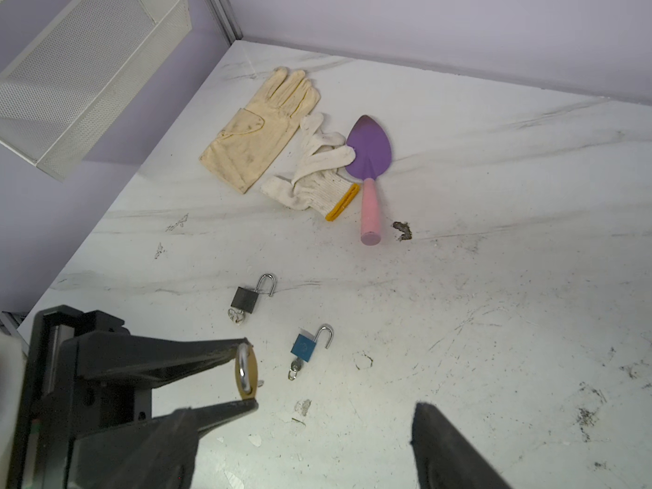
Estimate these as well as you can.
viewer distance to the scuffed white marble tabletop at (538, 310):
370mm
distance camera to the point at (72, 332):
161mm
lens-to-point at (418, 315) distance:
392mm
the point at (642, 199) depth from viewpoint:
395mm
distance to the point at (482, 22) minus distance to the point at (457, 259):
63mm
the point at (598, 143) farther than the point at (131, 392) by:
257mm
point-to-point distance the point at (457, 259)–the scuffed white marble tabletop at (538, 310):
96mm
